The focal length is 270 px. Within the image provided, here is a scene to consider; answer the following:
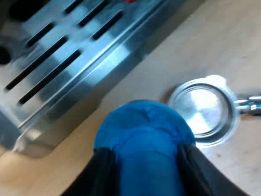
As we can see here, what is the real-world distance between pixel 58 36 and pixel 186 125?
0.141m

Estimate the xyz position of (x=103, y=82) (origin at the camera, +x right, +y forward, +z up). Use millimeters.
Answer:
(-23, 229, 13)

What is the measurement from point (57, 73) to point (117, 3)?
7.5 centimetres

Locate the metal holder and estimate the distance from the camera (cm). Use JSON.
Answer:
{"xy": [205, 109], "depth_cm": 25.1}

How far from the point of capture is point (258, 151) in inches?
10.43

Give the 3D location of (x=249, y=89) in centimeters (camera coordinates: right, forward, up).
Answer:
(12.0, 27.4, 0.9)

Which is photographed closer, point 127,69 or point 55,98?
point 55,98

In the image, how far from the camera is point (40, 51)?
0.221m

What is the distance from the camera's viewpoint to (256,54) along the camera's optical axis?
0.279 meters

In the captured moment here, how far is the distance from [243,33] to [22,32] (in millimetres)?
211

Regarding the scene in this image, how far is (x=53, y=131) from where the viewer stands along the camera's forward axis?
227 millimetres

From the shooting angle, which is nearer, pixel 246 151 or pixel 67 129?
pixel 67 129

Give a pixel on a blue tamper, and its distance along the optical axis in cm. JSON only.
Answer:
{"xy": [142, 127], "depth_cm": 11.9}

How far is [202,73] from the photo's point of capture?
276 mm

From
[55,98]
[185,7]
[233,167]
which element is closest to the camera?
[55,98]

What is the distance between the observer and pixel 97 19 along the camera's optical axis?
0.226 meters

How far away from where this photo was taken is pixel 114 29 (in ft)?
0.738

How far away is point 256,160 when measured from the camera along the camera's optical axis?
264mm

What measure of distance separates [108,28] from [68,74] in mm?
50
